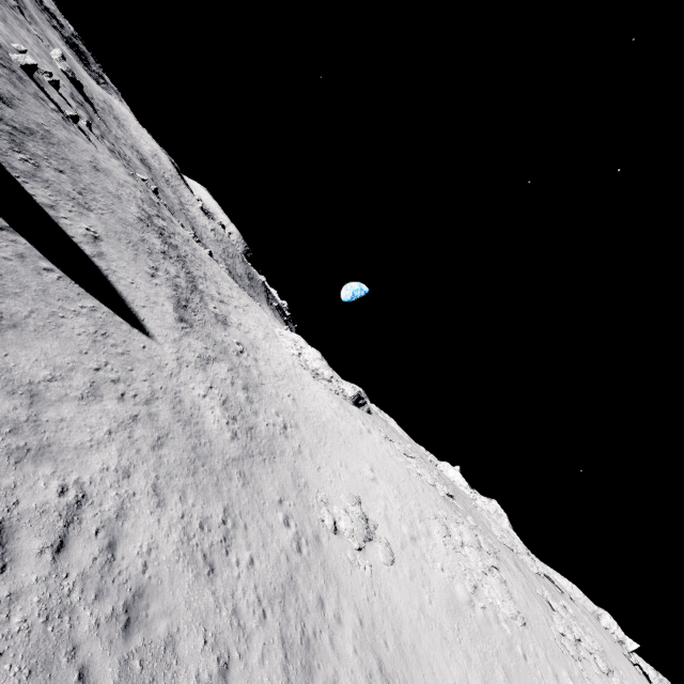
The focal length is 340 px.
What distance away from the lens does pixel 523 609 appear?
24.0m

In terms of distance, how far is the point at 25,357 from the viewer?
9.59 meters

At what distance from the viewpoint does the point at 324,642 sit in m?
11.1

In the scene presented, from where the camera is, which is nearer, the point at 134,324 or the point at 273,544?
the point at 273,544

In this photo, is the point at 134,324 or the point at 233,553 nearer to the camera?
the point at 233,553

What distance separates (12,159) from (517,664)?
36533mm

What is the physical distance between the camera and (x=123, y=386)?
40.8 ft

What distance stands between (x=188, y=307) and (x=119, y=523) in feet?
58.5

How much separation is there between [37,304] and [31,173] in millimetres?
10150

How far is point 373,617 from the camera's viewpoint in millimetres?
14406

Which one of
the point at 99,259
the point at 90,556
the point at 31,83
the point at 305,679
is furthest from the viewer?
the point at 31,83

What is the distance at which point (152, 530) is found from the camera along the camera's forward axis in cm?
895

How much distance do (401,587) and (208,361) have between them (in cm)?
1614

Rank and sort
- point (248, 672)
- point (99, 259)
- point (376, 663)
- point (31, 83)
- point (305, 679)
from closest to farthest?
point (248, 672)
point (305, 679)
point (376, 663)
point (99, 259)
point (31, 83)

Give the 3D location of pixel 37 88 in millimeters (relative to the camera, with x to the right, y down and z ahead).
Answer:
(-23880, -19935, 26859)

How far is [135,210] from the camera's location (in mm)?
28703

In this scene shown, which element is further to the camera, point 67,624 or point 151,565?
point 151,565

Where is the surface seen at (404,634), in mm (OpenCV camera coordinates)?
(2765, 12927, 15125)

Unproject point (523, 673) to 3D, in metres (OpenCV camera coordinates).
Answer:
(9.80, 17.95, 18.50)

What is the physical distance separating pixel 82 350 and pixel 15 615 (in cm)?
848

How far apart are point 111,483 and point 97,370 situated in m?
4.61

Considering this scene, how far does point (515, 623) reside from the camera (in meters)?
21.9

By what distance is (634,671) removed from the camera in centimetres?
2936
